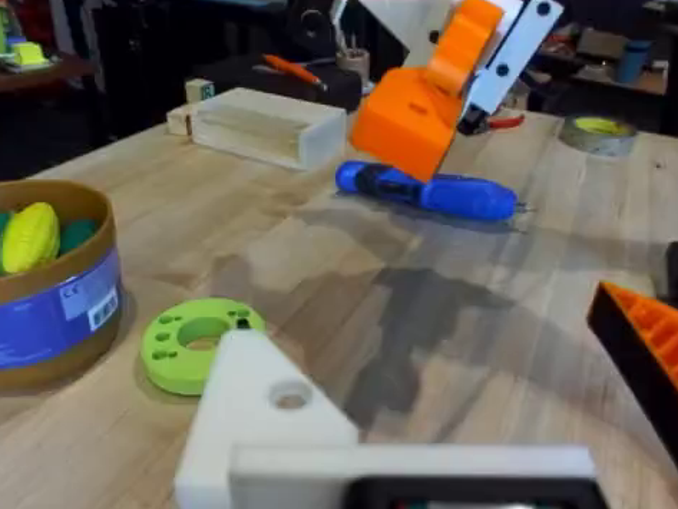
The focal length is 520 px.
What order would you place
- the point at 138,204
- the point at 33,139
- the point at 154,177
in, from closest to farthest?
the point at 138,204 → the point at 154,177 → the point at 33,139

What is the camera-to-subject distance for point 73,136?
9.872 ft

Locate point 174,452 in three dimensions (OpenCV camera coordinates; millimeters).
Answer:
(-102, 122, 325)

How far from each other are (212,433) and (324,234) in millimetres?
424

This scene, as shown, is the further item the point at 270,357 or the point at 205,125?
the point at 205,125

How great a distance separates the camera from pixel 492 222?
57.6 cm

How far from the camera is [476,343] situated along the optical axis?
414mm

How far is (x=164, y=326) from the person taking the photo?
0.390 m

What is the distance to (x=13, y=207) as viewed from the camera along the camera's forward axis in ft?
1.334

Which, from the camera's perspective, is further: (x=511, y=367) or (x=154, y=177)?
(x=154, y=177)

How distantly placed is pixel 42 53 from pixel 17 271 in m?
1.402

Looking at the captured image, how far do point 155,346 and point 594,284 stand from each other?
1.273ft

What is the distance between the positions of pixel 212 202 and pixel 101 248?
0.256m

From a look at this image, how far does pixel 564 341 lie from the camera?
41.6cm

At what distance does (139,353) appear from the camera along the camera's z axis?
1.296 feet

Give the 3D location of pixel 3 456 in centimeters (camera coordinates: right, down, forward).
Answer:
(-20.2, 12.2, 31.9)

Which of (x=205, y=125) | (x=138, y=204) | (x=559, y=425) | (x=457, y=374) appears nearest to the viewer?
(x=559, y=425)

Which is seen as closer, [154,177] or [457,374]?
[457,374]

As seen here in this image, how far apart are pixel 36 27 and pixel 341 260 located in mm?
3622

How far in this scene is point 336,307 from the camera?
44.6cm

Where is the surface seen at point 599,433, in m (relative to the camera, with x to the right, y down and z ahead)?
(0.174, 0.120, 0.343)

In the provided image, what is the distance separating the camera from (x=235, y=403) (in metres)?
0.138

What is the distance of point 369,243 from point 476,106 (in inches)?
8.74
